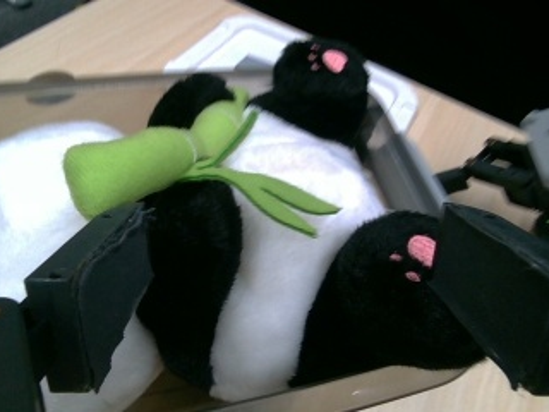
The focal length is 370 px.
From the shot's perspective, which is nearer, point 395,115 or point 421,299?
point 421,299

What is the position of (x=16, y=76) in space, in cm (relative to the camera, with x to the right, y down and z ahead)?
(-25.4, -12.7, 35.3)

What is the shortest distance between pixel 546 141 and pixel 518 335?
190 mm

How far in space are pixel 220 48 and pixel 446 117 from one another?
0.837ft

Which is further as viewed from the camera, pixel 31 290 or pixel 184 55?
pixel 184 55

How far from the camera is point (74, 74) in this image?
0.364m

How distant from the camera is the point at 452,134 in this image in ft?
1.276

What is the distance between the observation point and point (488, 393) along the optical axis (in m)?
0.256

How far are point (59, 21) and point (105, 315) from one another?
18.06 inches

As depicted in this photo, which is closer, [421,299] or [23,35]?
[421,299]

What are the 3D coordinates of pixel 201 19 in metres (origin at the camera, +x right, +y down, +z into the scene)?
(-0.088, -0.224, 0.444)

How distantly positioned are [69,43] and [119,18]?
0.230 feet

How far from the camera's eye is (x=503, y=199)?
34.4 centimetres

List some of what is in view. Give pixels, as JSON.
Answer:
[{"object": "green bamboo stalk", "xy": [144, 158]}]

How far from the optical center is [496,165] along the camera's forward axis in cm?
29.5

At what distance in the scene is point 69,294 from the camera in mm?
62

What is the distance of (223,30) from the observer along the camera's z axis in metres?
0.424

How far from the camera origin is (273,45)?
423mm
